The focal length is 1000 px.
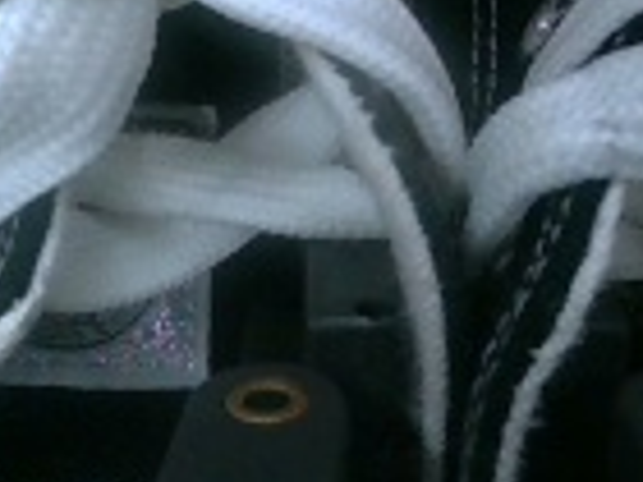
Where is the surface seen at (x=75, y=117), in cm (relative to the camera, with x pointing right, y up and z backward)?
(-2.0, 1.0, -8.3)

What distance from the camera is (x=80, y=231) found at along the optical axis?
95 mm

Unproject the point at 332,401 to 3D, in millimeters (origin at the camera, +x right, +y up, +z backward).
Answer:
(1, -12, -75)

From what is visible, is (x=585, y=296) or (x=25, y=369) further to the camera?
(x=25, y=369)

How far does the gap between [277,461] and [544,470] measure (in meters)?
0.03

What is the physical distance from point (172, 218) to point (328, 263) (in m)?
0.02

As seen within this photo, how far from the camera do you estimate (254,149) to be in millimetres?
93

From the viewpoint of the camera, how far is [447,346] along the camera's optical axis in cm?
8.7

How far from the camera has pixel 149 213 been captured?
0.09 meters

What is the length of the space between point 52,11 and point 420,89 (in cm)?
3.1

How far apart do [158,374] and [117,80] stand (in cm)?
3.4

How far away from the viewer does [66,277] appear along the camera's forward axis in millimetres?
95

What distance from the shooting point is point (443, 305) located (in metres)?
0.09

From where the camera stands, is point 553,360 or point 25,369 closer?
point 553,360

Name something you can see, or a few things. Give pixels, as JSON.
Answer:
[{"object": "sneakers", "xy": [456, 112]}]

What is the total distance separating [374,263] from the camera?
0.298 feet

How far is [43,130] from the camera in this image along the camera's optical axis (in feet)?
0.27
